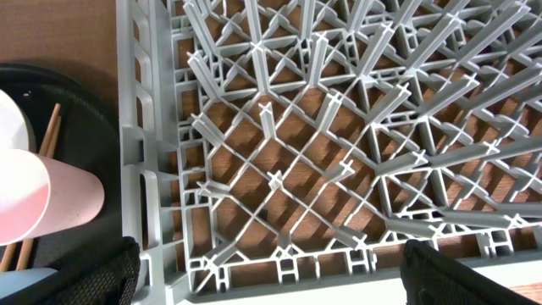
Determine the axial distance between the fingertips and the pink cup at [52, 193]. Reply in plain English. For the fingertips to be even with the pink cup at [52, 193], the arm must advance 11.0 cm.
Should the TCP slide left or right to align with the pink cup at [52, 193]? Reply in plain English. Relative to my fingers, the pink cup at [52, 193] is on my left.
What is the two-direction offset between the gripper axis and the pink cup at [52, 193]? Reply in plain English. To center the pink cup at [52, 193] on the tool axis, the gripper moves 17.3 cm to the left and 4.9 cm down.
